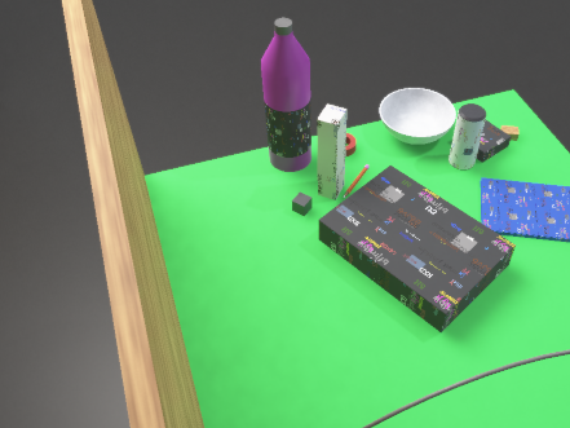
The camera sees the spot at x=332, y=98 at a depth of 2.471 m.
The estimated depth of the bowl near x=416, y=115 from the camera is 1.381 m.
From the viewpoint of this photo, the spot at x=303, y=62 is 1.124 m away.
